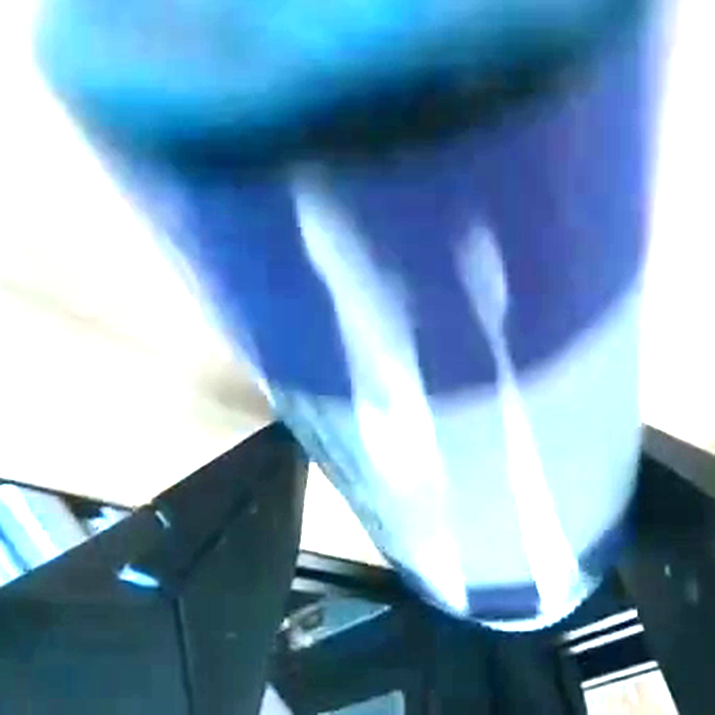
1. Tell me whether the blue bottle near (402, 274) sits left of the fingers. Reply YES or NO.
YES
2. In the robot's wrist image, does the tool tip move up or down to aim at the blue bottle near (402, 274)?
up
